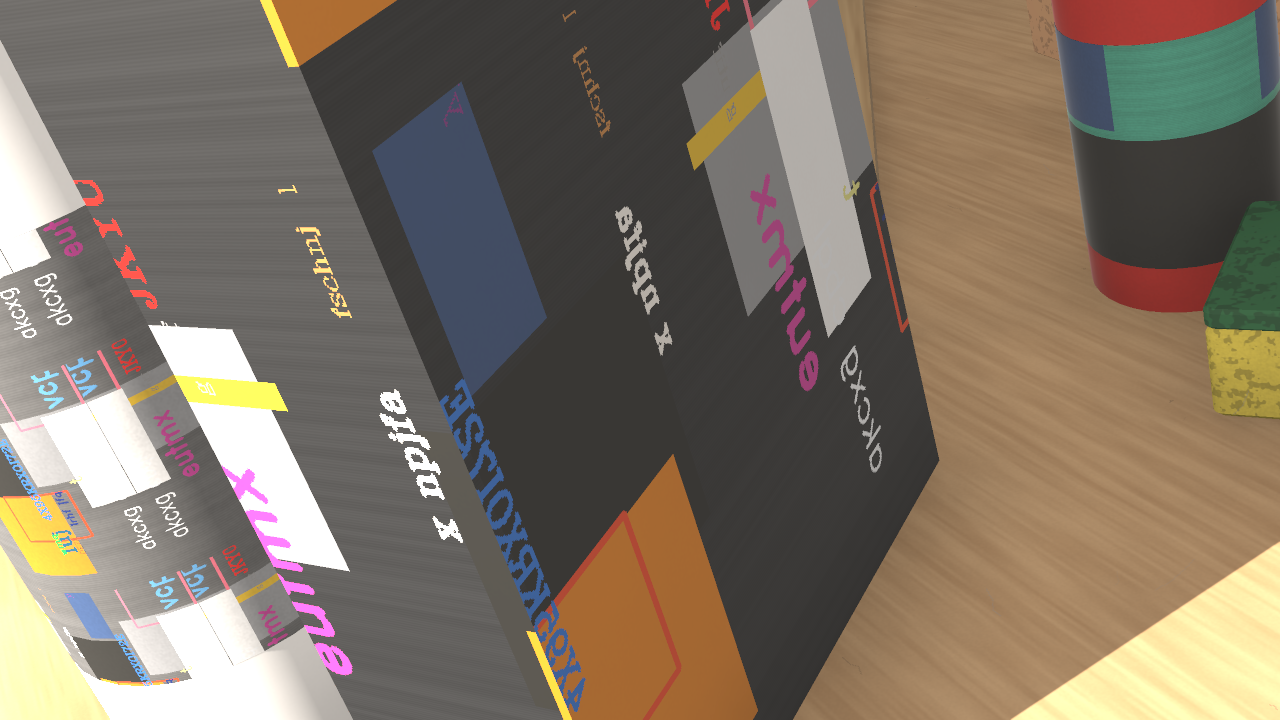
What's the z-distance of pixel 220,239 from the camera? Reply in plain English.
Seen from the camera, pixel 220,239 lies at a depth of 24 centimetres.

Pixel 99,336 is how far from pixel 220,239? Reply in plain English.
The estimated distance from pixel 99,336 to pixel 220,239 is 9 centimetres.

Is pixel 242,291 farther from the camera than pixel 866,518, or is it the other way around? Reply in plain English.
Comparing pixel 242,291 with pixel 866,518, the object at greater depth is pixel 866,518.

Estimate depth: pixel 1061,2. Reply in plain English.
Pixel 1061,2 appears at a camera distance of 41 centimetres.

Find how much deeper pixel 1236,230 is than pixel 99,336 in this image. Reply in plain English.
Pixel 1236,230 is farther from the camera than pixel 99,336 by 11 centimetres.

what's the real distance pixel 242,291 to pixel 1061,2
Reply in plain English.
Straight-line distance, pixel 242,291 to pixel 1061,2: 26 centimetres.

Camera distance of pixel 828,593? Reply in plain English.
Seen from the camera, pixel 828,593 lies at a depth of 36 centimetres.

